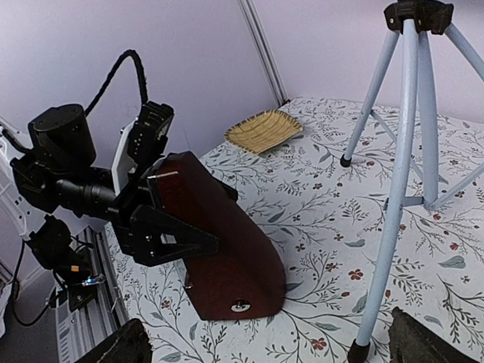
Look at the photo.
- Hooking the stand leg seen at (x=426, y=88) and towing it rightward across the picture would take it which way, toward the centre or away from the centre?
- Away from the centre
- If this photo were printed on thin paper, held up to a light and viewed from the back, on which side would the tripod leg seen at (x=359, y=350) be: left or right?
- Left
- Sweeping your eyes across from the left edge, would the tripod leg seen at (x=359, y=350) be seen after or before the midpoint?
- After
